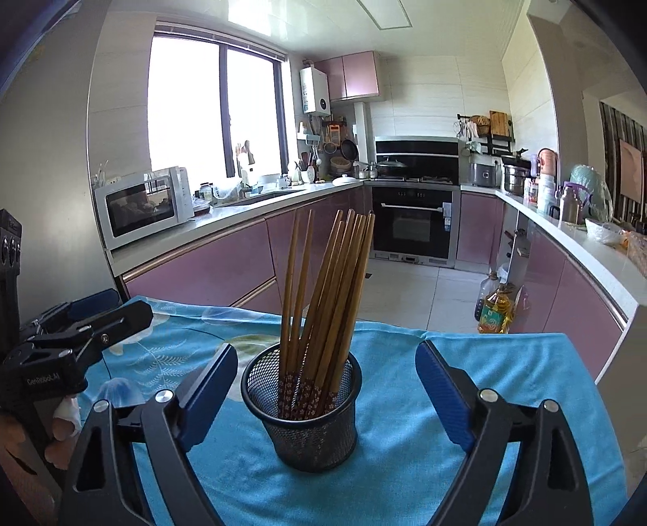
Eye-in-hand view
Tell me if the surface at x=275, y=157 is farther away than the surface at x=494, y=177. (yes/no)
Yes
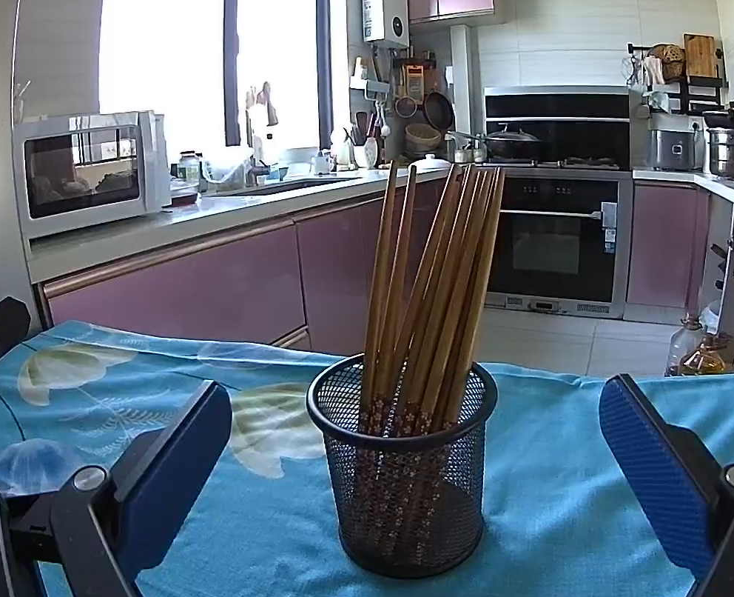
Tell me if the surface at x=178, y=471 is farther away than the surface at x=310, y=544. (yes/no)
No
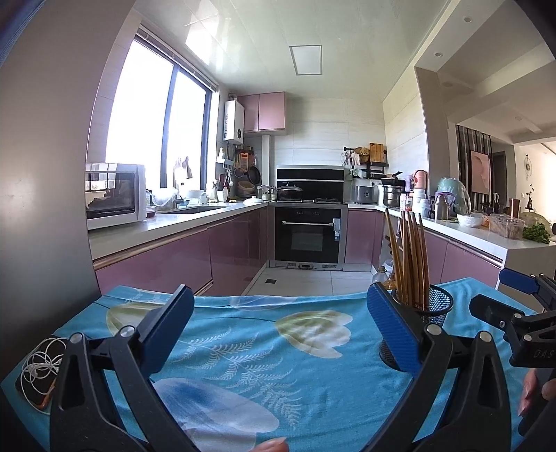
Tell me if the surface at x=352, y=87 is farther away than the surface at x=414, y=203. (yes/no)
Yes
